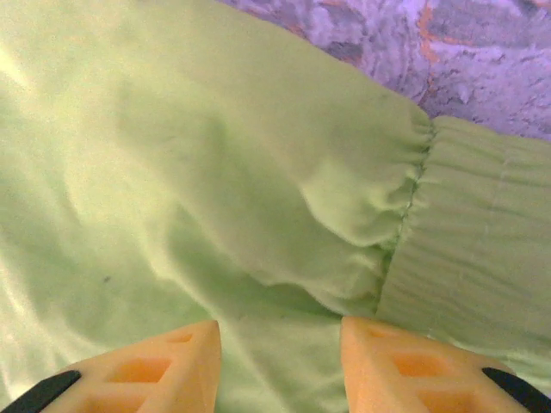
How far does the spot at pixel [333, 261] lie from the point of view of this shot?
Depth: 10.0 cm.
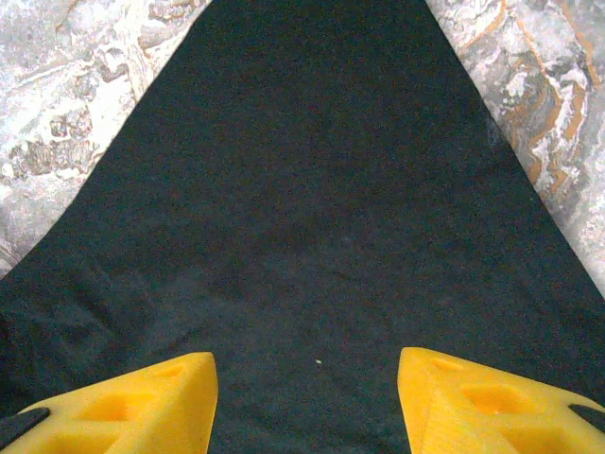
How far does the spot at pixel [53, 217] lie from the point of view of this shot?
Depth: 29.7 cm.
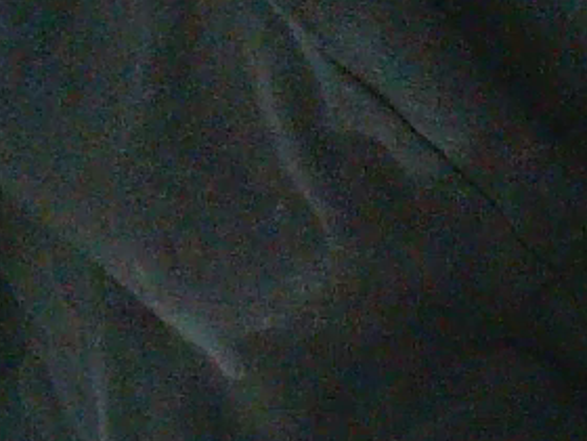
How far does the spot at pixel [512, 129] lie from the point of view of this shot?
Depth: 12.6 cm.
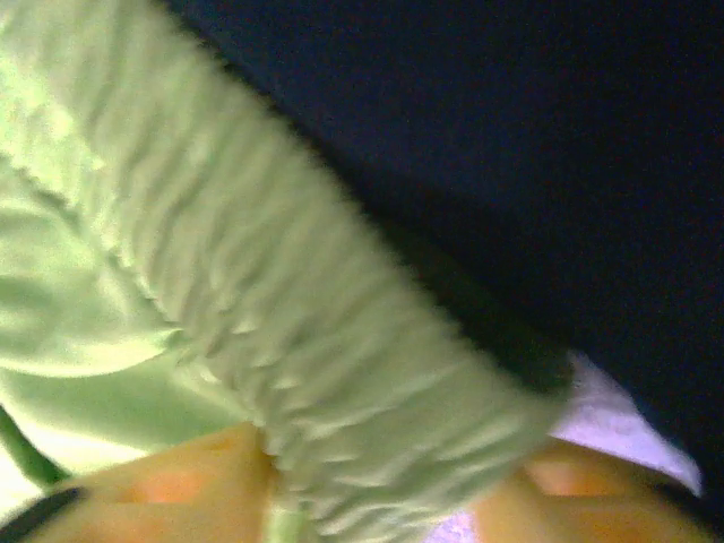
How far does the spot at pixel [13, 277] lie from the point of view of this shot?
Depth: 9.8 cm.
